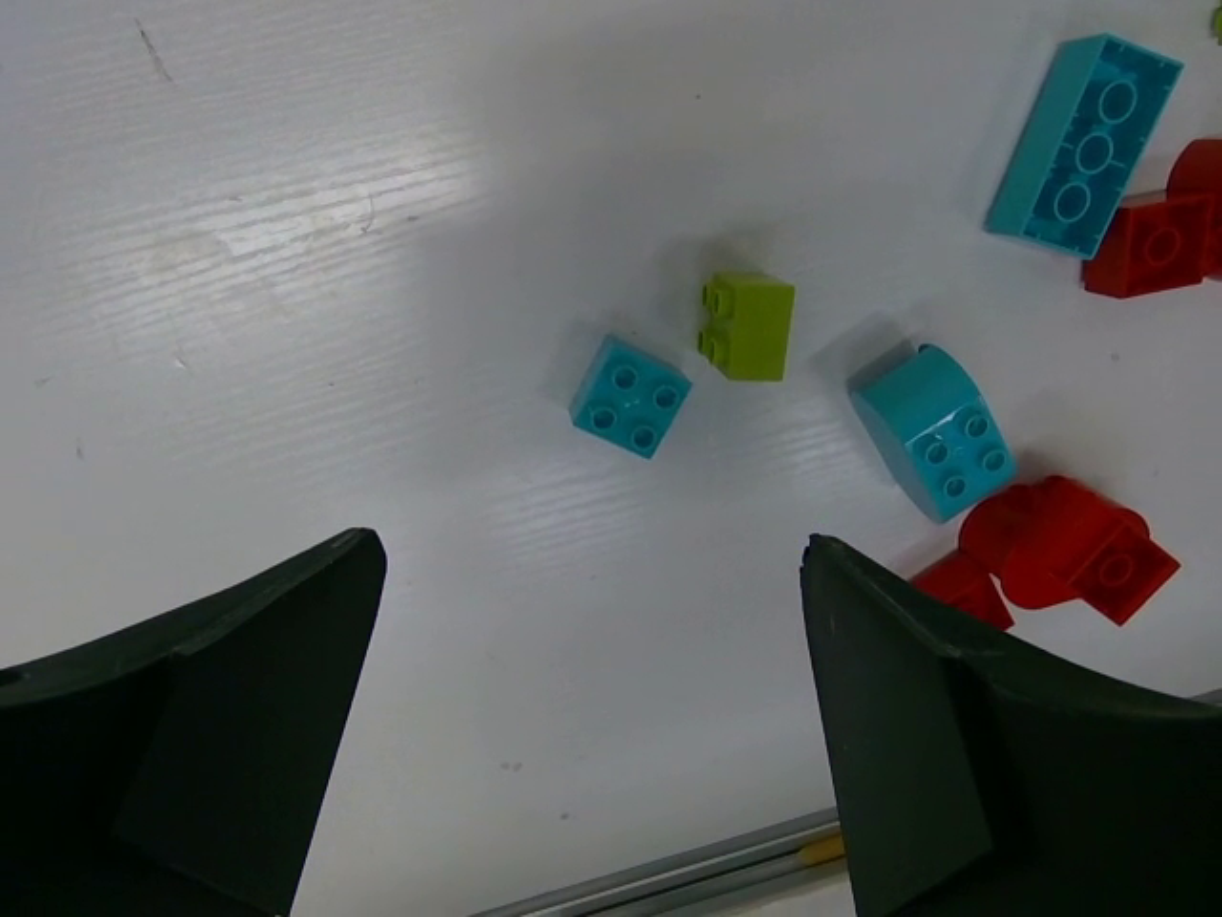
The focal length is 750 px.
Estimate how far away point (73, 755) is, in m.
0.07
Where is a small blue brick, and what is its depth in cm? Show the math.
Position in the image: (631, 396)
Edge pixels: (586, 376), (672, 421)
Span in pixels = sqrt((672 - 586)^2 + (421 - 376)^2) = 97 px
Actual span ≈ 3.4 cm
Distance = focal length * actual span / span in pixels = 750 * 3.4 / 97 = 26.3 cm
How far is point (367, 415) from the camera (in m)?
0.27
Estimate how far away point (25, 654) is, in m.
0.28
